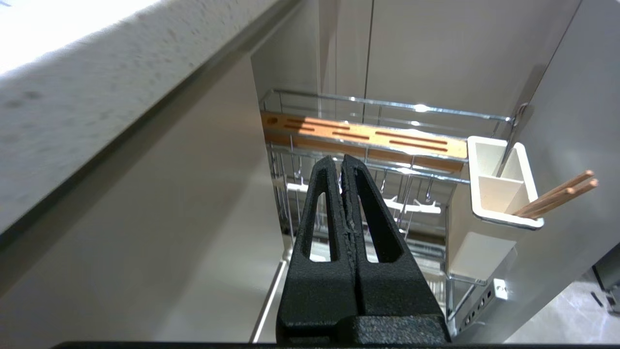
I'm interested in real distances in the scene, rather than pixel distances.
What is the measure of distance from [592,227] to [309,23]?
0.478m

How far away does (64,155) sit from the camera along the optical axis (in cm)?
11.5

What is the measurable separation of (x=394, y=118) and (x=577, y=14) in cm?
33.4

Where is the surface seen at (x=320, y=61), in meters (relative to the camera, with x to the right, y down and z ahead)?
(0.021, -0.219, 0.579)

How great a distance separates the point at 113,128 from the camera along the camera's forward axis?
133mm

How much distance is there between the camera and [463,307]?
0.649 m

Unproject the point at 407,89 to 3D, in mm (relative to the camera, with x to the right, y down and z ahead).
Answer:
(202, -185, 639)

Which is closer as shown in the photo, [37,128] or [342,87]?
[37,128]

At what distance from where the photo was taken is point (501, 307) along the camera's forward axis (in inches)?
20.56

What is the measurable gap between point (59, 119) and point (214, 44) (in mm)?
107

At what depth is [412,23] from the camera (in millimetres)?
552

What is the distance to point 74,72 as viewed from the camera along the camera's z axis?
0.369 feet

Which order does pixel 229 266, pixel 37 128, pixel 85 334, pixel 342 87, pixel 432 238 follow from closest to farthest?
pixel 37 128, pixel 85 334, pixel 229 266, pixel 342 87, pixel 432 238

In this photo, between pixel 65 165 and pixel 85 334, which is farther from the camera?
pixel 85 334

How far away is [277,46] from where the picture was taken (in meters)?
0.568

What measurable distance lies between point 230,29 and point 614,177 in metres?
0.385

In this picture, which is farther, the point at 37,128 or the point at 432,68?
the point at 432,68

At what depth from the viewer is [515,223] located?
1.227 ft

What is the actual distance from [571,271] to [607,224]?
0.263ft

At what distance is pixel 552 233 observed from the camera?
1.330 ft

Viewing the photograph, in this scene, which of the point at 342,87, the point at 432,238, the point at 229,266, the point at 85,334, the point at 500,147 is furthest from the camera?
the point at 432,238

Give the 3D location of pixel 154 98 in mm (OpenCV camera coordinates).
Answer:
(-75, -40, 153)

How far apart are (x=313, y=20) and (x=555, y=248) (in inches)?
19.07
